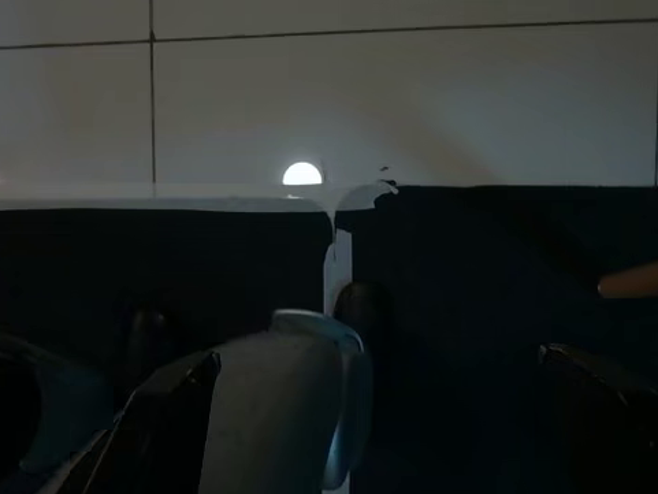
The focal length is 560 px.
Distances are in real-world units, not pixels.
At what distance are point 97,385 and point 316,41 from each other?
1.454ft

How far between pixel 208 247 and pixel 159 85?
20.5 centimetres

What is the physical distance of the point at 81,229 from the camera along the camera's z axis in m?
0.69

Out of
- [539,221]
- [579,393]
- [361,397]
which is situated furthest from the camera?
[539,221]

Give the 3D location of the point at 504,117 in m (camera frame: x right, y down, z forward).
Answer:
(0.198, -0.147, 0.631)

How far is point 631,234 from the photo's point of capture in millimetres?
612

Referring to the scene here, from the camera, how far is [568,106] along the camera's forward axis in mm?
626

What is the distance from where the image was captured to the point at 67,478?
0.239ft

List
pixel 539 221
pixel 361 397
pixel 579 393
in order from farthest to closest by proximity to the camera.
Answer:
pixel 539 221, pixel 361 397, pixel 579 393

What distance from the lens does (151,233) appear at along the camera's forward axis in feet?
2.23

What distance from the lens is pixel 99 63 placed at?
2.263ft

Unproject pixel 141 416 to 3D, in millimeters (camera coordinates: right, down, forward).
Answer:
(-28, 26, 82)

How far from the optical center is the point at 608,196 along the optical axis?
0.62 metres

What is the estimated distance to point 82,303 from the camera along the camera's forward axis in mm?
687

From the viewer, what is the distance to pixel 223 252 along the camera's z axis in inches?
26.26

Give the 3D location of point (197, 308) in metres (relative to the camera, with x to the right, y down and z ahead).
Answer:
(-0.159, 0.074, 0.669)

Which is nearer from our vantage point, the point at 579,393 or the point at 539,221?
the point at 579,393

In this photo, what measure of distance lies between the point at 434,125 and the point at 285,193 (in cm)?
19.0

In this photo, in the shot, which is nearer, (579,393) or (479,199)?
(579,393)

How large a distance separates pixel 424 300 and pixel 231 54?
0.37 m

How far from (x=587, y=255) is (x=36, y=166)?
67.1cm

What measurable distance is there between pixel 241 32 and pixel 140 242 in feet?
0.92

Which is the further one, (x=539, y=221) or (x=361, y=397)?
(x=539, y=221)
